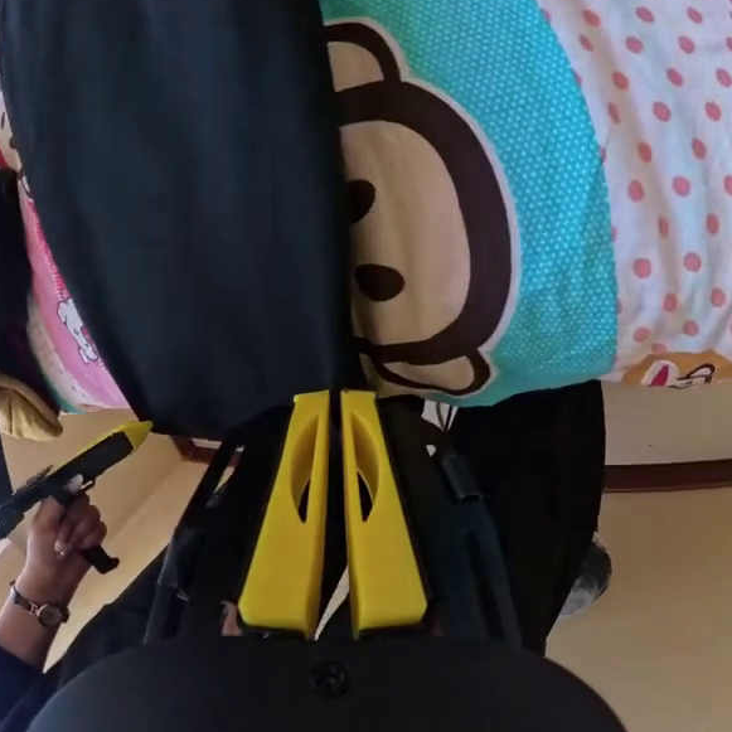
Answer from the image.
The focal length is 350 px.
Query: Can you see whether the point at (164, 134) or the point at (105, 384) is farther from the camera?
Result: the point at (105, 384)
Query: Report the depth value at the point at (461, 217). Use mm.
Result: 147 millimeters
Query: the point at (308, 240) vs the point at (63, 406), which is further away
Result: the point at (63, 406)
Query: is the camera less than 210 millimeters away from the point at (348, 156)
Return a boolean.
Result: true
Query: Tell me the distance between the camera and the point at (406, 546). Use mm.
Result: 68 millimeters
